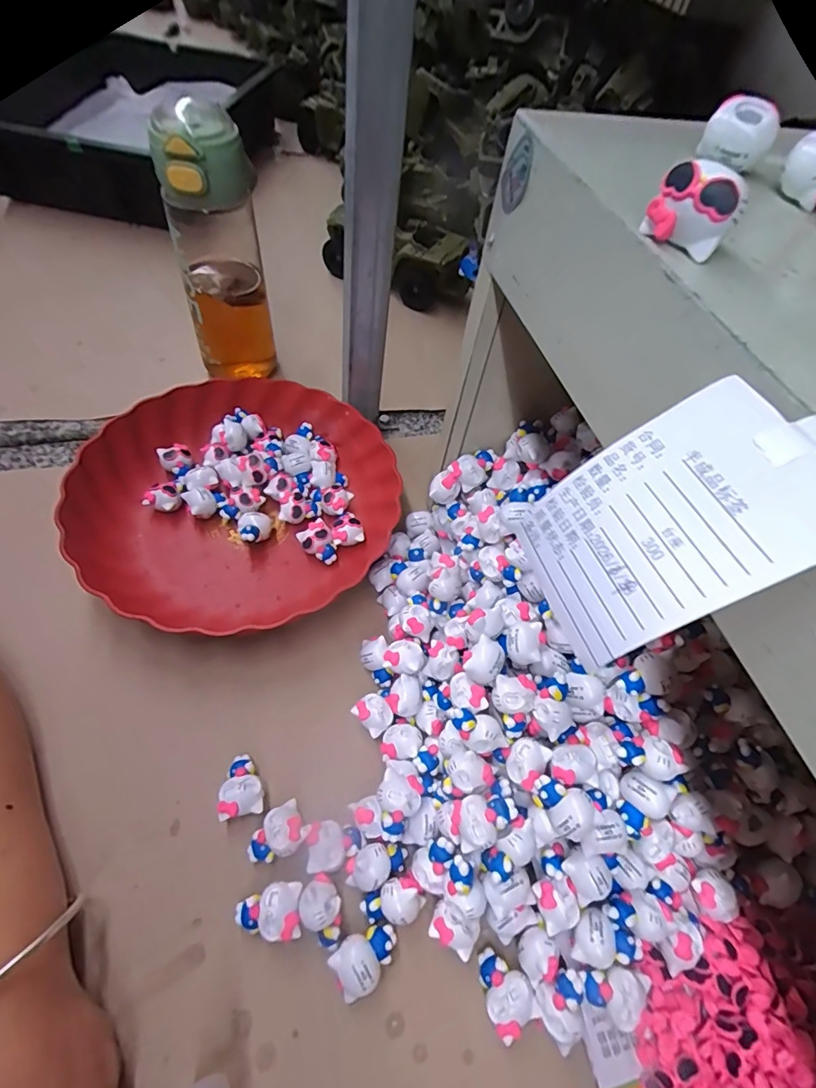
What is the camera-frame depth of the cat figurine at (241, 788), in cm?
29.3
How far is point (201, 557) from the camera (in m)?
0.363
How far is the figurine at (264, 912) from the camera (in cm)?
26.3
